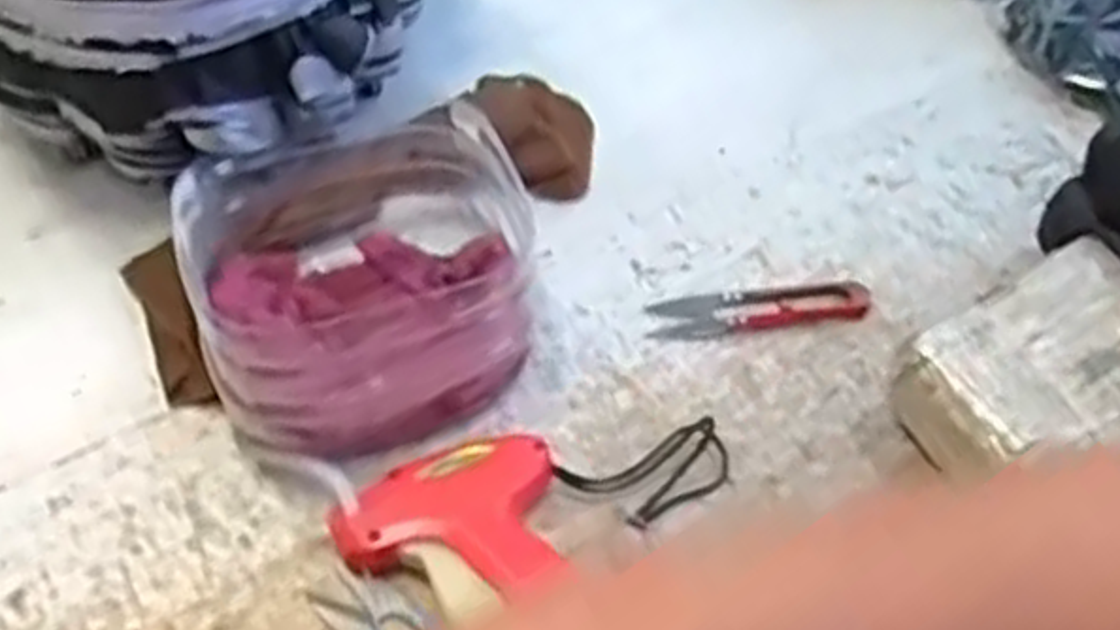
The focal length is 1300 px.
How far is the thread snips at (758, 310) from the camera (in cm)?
68.8
